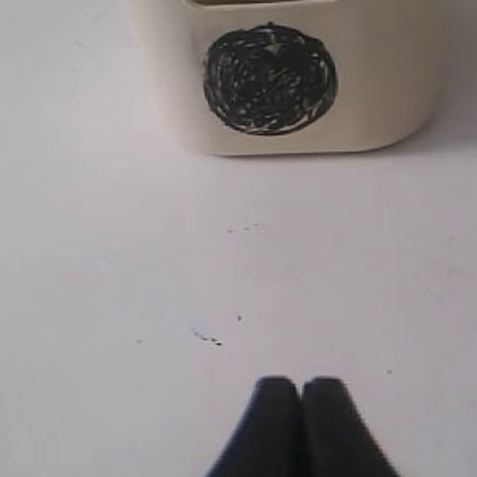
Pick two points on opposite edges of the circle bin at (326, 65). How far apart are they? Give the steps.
Real size ≈ 15.4 cm
Opposite edges: (128, 13), (442, 13)
Apparent size = 442 - 128 = 314 px
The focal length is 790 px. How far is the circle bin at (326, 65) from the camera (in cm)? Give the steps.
Depth = focal length × real size / apparent size = 790 × 15.4 / 314 = 38.7 cm
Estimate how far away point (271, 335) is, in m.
0.33
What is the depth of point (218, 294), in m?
0.35
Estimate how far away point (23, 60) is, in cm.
55.9
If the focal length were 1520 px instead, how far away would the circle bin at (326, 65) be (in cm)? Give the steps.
Depth = focal length × real size / apparent size = 1520 × 15.4 / 314 = 74.5 cm
